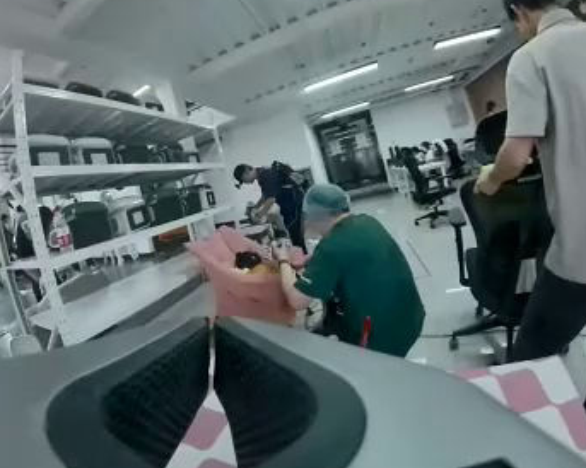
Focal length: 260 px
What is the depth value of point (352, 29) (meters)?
3.077

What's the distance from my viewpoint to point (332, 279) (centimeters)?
117.4

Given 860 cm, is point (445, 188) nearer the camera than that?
Yes.

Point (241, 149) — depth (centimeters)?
567.8

